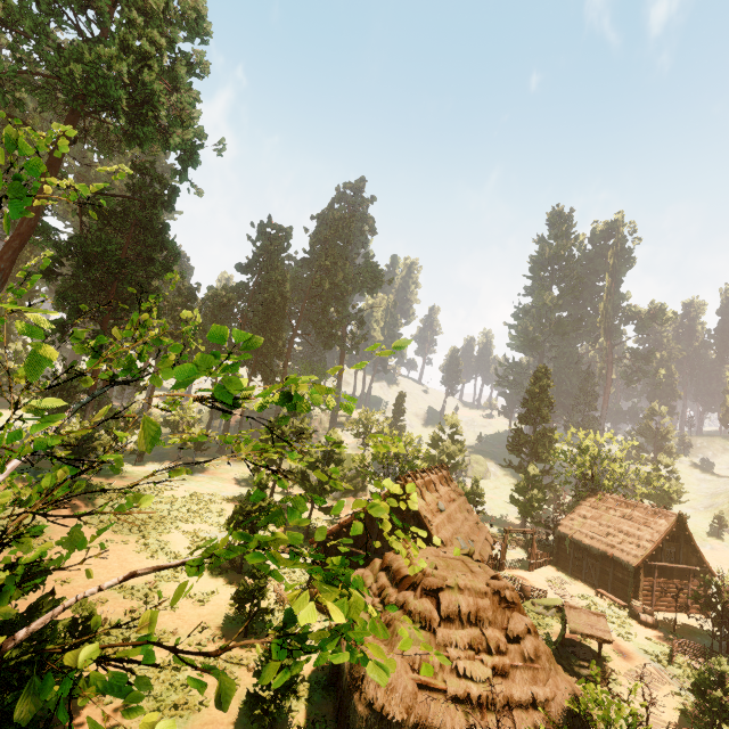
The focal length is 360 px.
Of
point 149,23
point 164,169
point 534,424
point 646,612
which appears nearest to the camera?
point 646,612

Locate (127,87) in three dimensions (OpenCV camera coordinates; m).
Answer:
(-19.85, -23.18, 30.47)

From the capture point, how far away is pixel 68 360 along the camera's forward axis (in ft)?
214

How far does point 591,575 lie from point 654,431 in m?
54.4

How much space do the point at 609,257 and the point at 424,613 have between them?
292 ft

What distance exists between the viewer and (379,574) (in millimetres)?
14070

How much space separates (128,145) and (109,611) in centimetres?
3375

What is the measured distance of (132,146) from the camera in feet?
101

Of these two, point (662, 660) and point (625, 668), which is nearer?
point (625, 668)

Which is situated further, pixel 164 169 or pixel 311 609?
pixel 164 169

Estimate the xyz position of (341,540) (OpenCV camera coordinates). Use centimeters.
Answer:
(-42, 318, 659)

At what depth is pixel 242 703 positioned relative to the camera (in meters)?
13.4

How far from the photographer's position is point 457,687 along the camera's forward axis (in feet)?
32.6

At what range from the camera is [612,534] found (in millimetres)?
32500

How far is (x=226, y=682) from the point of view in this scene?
434 cm

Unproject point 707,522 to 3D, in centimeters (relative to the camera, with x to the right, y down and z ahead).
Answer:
(5338, 2452, 5666)

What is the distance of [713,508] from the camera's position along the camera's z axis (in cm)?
5988

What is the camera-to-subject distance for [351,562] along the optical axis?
1962 cm

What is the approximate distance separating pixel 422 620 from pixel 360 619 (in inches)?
278

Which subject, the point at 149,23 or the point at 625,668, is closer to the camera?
the point at 625,668

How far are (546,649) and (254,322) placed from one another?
54221mm

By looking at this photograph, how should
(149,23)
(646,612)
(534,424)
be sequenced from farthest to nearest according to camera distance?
1. (534,424)
2. (149,23)
3. (646,612)

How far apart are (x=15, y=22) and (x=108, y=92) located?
716cm
